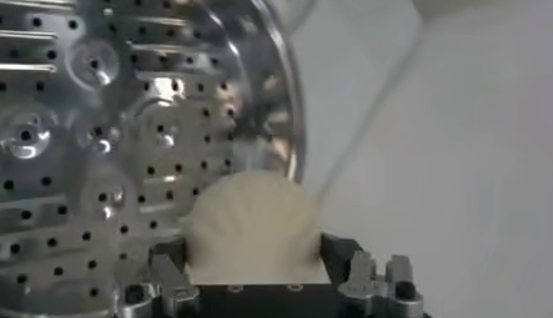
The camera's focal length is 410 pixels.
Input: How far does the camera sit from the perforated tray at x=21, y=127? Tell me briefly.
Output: The perforated tray at x=21, y=127 sits about 10.8in away.
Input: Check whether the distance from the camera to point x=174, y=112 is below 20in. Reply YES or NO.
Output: YES
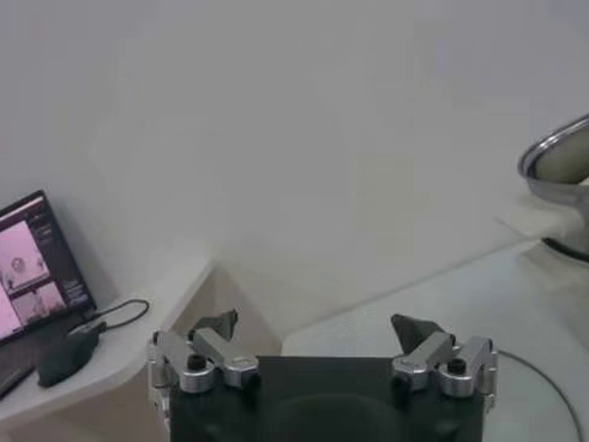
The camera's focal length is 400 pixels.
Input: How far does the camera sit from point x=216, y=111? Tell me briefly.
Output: Point x=216, y=111 sits about 27.0in away.
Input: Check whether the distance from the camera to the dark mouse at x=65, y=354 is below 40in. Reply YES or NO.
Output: YES
